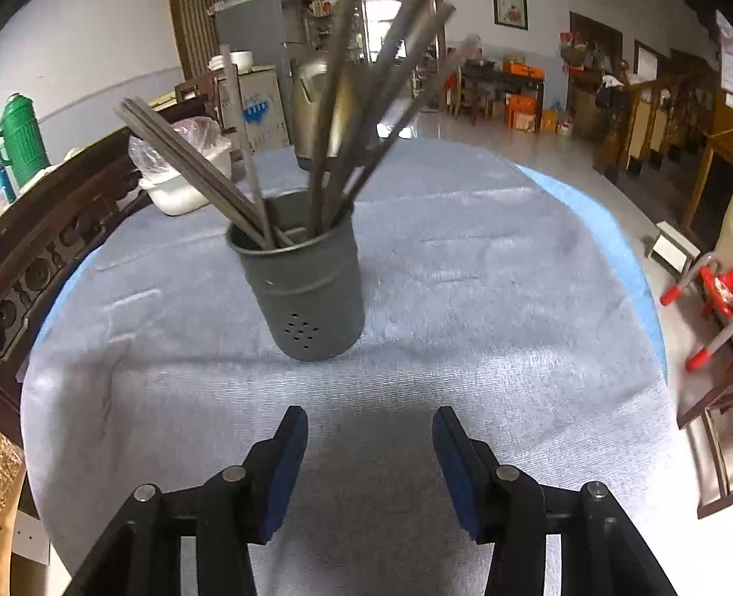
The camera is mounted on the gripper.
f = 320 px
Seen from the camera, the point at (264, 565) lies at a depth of 5 inches.
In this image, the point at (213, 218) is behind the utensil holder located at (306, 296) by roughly 10 inches.
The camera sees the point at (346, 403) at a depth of 8 inches.
